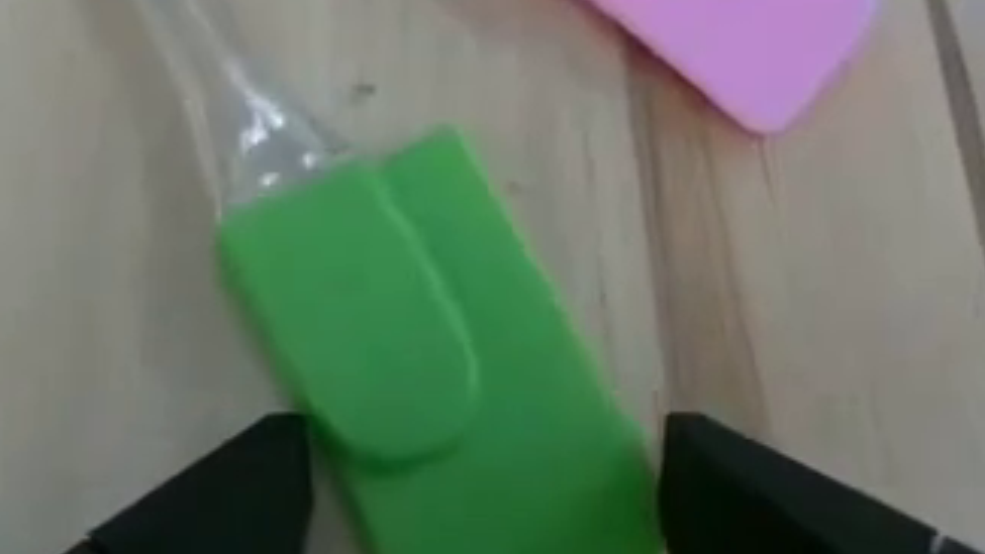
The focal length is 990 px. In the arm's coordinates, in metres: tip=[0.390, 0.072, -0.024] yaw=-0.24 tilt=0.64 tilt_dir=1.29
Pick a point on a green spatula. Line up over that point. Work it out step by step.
Green spatula: pixel (431, 410)
Where the gripper would land: (507, 469)
Offset right in the picture ≈ -0.009 m
Offset up in the picture ≈ 0.004 m
Picture right, in the arm's axes = (cos(yaw), sin(yaw)) = (cos(-0.24), sin(-0.24)) = (0.971, -0.238)
Picture up, in the arm's axes = (-sin(yaw), cos(yaw)) = (0.238, 0.971)
Move = offset right · picture right + offset up · picture up = -0.009 · (0.971, -0.238) + 0.004 · (0.238, 0.971) = (-0.008, 0.006) m
Goal = tip + move = (0.390, 0.072) + (-0.008, 0.006) = (0.382, 0.078) m
Distance to move = √((-0.008)² + 0.006²) = 0.010 m
Lined up already (within 0.02 m)? 0.010 < 0.02, so yes
